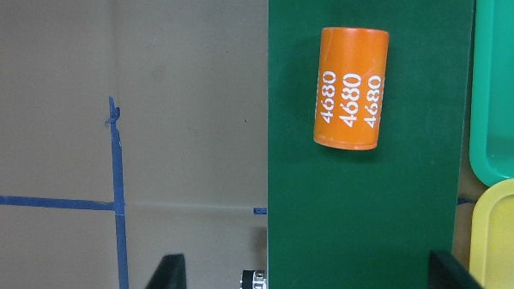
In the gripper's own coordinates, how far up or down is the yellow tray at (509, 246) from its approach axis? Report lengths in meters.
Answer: down 0.09
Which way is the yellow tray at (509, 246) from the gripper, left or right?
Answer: right
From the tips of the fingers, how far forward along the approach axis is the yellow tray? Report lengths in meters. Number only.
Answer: 0.21
